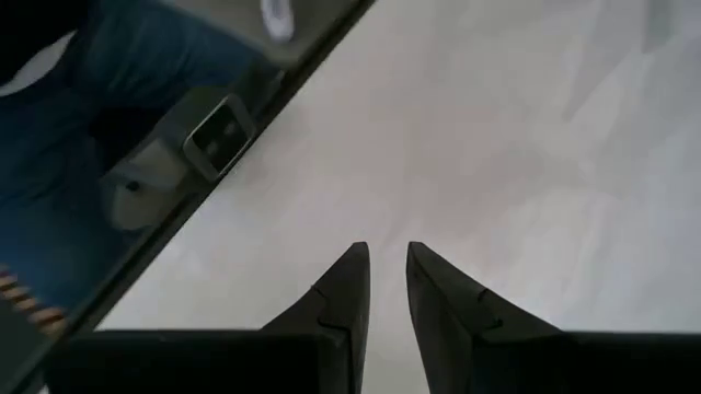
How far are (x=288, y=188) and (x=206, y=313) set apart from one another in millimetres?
98

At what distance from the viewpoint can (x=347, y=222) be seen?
0.794 ft

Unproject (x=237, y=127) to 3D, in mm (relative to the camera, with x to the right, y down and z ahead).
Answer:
(-80, -49, 239)

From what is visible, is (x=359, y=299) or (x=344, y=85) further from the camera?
(x=344, y=85)

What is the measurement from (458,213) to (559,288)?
0.075 metres

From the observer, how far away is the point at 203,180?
0.239 meters

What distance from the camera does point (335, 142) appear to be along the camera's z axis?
0.269 m

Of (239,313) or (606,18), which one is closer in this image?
(239,313)

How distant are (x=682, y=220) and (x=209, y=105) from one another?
313mm

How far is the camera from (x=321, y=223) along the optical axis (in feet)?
0.796

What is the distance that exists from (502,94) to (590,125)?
0.068m

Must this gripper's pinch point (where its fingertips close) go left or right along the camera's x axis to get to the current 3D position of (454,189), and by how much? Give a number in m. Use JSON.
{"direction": "right", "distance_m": 0.058}

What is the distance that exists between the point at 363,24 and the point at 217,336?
1.093 ft

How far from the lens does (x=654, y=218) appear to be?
230mm

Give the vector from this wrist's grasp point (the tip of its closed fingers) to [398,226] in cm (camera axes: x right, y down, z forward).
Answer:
(1.8, -0.1, 13.0)

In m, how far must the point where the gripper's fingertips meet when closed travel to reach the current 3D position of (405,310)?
0.118

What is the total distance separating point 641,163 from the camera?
0.247 m

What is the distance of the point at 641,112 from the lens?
265mm

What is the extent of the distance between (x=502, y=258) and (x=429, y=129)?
0.353 ft

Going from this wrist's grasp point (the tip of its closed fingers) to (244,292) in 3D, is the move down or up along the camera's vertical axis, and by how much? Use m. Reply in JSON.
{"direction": "down", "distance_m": 0.041}

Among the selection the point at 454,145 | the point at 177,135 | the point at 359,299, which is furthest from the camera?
the point at 454,145

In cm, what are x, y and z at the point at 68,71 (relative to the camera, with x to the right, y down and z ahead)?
(-29.8, -13.3, 36.2)

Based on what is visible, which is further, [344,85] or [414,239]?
[344,85]

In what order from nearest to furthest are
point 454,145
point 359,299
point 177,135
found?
point 359,299, point 177,135, point 454,145

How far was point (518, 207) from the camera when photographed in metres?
0.239

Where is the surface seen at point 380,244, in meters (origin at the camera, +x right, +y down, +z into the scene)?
(0.016, 0.030, 0.234)

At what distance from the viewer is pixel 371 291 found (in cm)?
22.1
